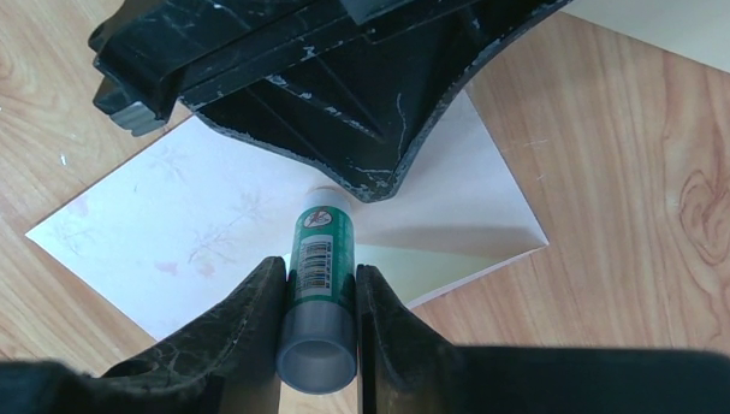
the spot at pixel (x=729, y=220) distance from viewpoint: 195 millimetres
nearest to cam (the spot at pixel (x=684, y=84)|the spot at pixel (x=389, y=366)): the spot at pixel (x=389, y=366)
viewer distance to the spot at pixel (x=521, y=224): 193 millimetres
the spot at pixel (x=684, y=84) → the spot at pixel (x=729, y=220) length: 62 millimetres
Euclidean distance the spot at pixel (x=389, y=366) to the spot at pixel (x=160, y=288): 157 millimetres
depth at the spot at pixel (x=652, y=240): 199 millimetres
